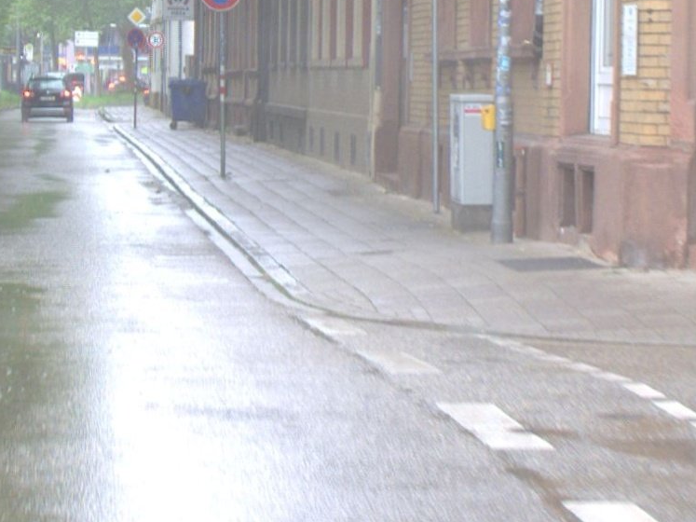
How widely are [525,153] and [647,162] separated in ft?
11.5

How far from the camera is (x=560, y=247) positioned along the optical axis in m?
25.1

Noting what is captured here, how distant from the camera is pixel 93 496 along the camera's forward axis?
35.9ft

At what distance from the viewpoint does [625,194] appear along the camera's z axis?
23.4 metres

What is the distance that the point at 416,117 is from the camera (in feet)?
129

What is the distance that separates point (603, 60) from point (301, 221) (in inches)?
288

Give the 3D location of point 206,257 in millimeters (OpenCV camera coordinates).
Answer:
(-1156, -22, 26024)

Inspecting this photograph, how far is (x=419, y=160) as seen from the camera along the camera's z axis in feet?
129

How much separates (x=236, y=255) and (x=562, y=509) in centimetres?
1620

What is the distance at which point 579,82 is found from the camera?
26099 millimetres

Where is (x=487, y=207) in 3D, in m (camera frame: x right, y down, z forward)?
(1.24, -0.48, 28.65)

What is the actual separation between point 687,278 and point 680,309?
1.60 meters

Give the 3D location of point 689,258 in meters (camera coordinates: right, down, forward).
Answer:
(2.33, -0.02, 22.10)

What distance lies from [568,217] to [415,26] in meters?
13.6

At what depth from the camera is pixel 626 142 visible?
963 inches

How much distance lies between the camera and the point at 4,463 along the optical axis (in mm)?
11494

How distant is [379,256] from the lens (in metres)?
26.4
